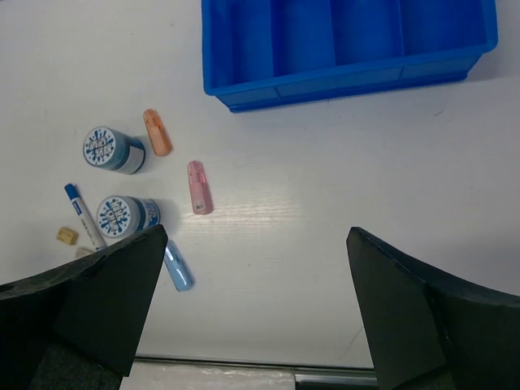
Operator: Is the target, the blue tray near (273, 53), left or right of where the fingers are?
Robot: right
Operator: How far away from the viewer does the blue tray near (273, 53) sit? Answer in centimeters. Number only.
Robot: 45.2
